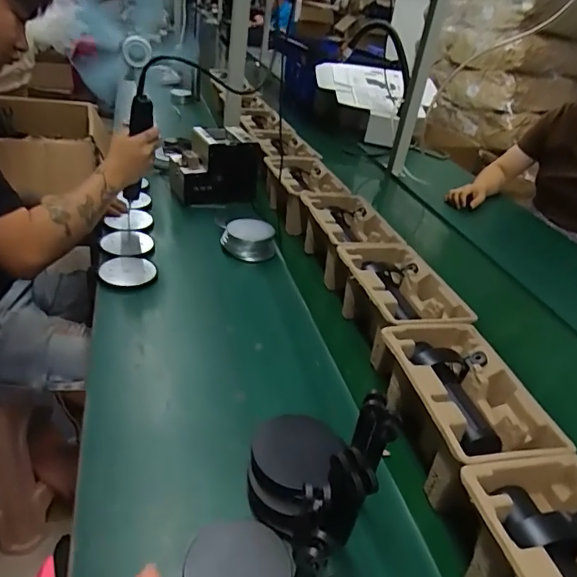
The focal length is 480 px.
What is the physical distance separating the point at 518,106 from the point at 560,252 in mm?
1167

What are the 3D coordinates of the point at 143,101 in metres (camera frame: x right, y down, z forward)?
(-0.267, -0.344, 0.889)

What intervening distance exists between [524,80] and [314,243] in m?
1.653

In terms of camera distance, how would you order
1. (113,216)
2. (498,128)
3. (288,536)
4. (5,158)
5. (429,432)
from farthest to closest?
(498,128), (5,158), (113,216), (429,432), (288,536)

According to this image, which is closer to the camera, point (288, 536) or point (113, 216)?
point (288, 536)

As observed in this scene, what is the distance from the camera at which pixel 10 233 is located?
2.355 ft

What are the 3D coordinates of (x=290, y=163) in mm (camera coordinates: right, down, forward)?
(5, -303, 1171)

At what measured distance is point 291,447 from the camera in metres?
0.545

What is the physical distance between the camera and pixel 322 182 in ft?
3.641

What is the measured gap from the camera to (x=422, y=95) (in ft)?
4.847

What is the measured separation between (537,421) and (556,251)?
2.728 feet

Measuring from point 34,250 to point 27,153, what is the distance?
1.707 feet

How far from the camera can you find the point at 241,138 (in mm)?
1125

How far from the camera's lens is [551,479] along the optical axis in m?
0.505

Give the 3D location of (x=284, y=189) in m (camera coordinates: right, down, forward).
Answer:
(-0.009, -0.206, 1.007)

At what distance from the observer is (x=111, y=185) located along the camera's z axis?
912 millimetres

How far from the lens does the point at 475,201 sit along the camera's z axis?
1.325 meters

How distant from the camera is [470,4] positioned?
7.236 ft

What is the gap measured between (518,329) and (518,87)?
1.236 m

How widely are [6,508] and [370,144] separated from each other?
1533mm

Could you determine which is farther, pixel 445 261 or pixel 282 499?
pixel 445 261

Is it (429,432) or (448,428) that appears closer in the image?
(448,428)

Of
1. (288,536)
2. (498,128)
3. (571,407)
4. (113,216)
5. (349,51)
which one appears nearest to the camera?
(288,536)
